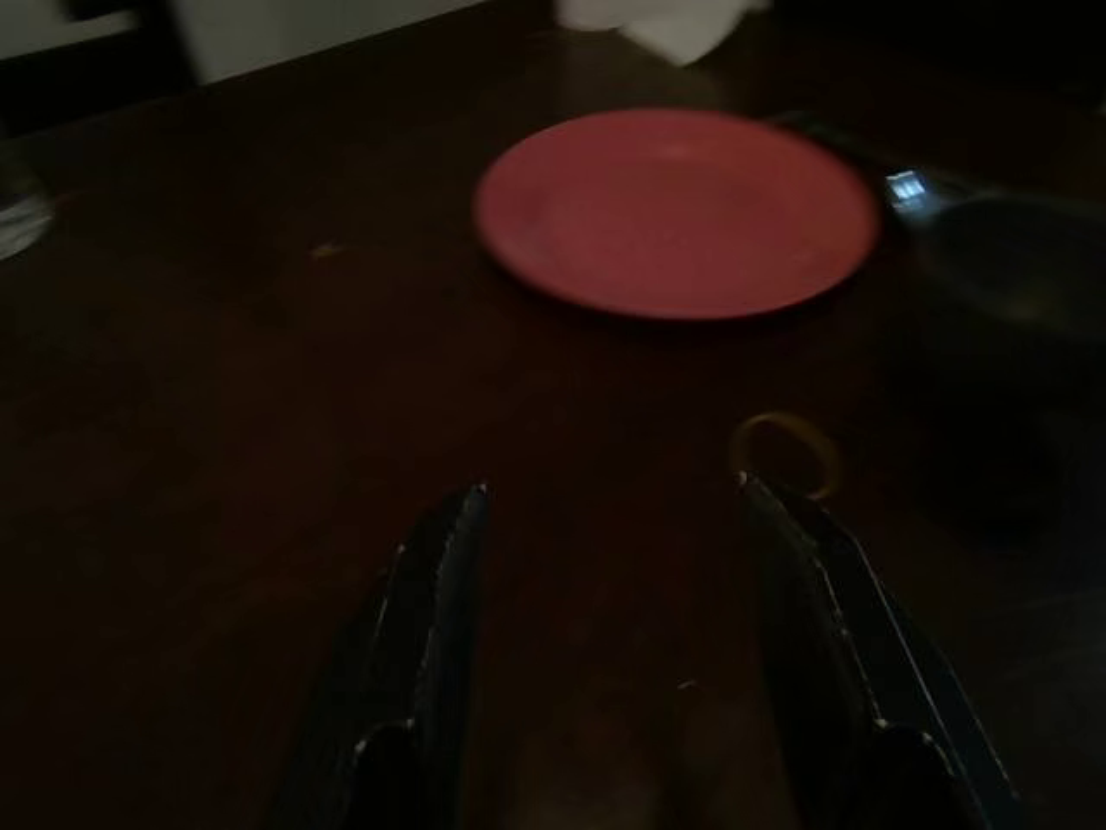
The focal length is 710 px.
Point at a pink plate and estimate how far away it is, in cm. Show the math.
Location: (678, 208)
Edges: (474, 215), (878, 215)
Apparent size = 878 - 474 = 404 px
Physical size: about 21.6 cm
Distance = focal length * physical size / apparent size = 710 * 21.6 / 404 = 38.0 cm
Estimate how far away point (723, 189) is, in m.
0.406
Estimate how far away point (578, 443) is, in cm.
27.7
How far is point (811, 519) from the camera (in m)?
0.089
